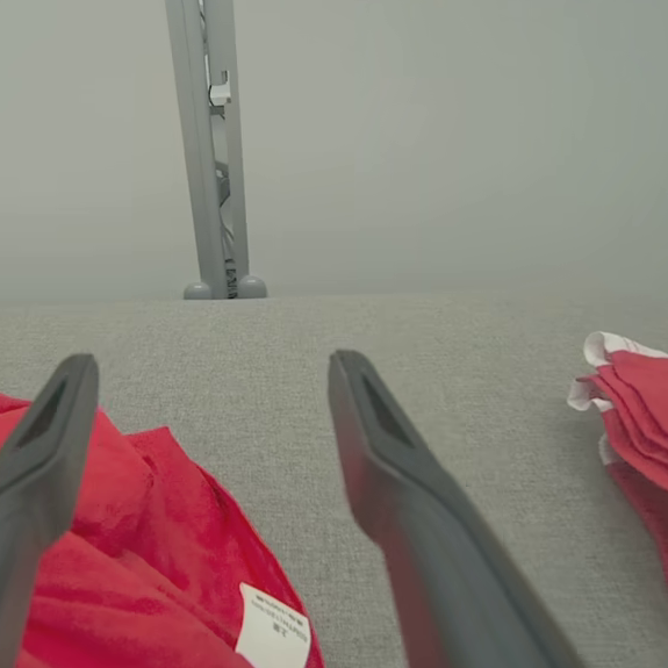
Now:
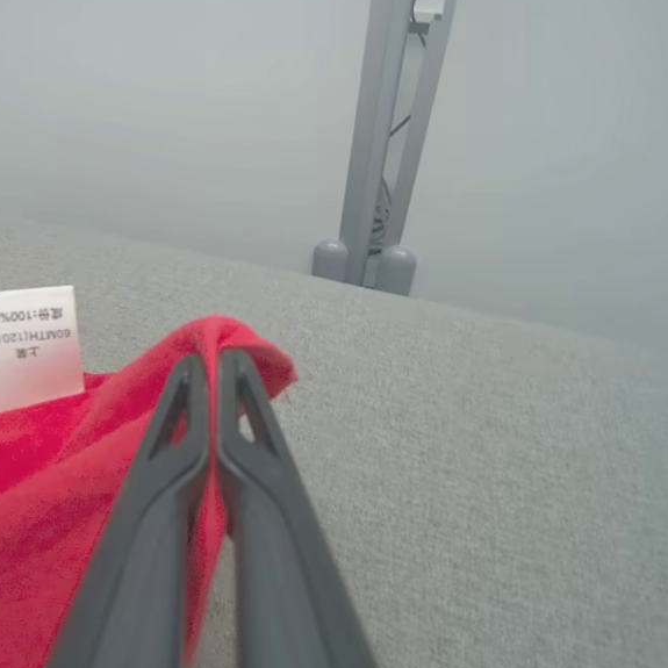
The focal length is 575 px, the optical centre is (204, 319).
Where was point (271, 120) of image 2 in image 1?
[123, 196]
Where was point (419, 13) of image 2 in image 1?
[215, 99]
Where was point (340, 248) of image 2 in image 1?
[204, 287]
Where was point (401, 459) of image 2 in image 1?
[253, 383]
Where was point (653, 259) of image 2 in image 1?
[430, 242]
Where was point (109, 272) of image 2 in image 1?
[19, 325]
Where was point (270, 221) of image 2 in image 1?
[142, 278]
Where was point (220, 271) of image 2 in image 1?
[106, 307]
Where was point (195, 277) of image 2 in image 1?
[88, 314]
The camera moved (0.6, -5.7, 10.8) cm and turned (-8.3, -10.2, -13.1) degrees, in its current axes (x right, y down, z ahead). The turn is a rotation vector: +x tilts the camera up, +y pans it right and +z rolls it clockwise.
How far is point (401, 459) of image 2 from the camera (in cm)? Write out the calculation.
Match in image 1: (253, 383)
Lens distortion: small
Without the rotation = (253, 383) rotated by (8.3, 10.2, 13.1) degrees = (351, 322)
Disparity in y = 322 − 459 = -137 px
Pixels from centre = 322 − 319 = 3 px
Depth = (focal length × move down − pixels from centre × move ahead) ÷ disparity = (575 × (-5.7) − 3 × 10.8) ÷ (-137) = (-3277.5 − 32.4) ÷ (-137) = -3309.9 ÷ (-137) = 24.2 cm
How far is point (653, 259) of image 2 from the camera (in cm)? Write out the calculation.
Match in image 1: (430, 242)
Lens distortion: too large to triangulate
Estimated depth ≈ 53.9 cm
